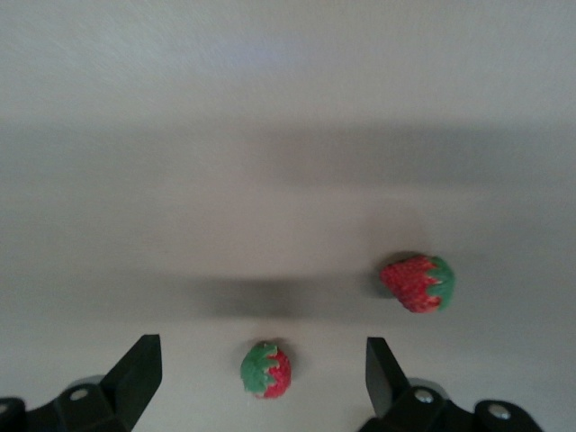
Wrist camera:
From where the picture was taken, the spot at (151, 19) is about 160 millimetres away.
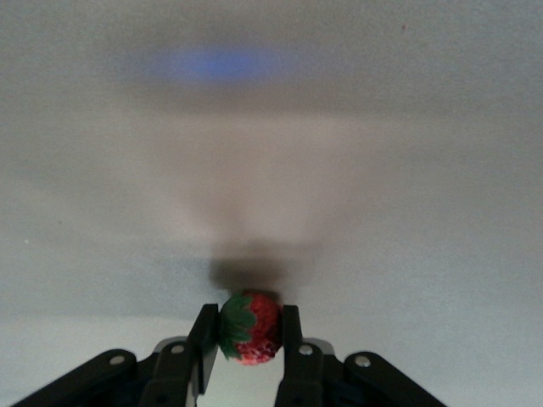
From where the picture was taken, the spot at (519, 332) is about 184 millimetres away.
